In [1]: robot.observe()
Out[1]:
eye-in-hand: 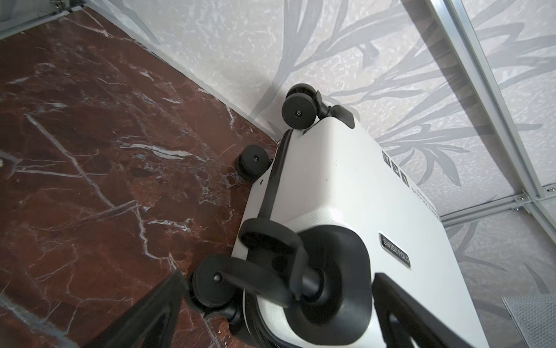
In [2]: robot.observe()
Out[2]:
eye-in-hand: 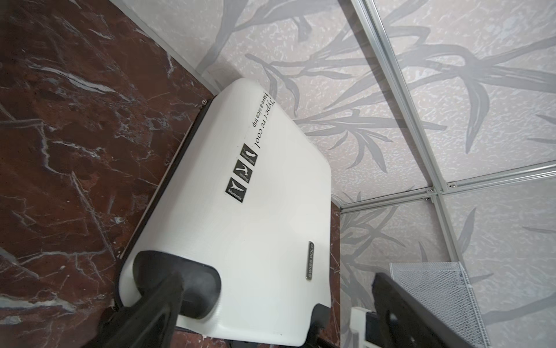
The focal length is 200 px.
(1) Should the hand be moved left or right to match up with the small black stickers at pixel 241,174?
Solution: left
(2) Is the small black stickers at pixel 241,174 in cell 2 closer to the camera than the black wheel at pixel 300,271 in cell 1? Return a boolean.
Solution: false
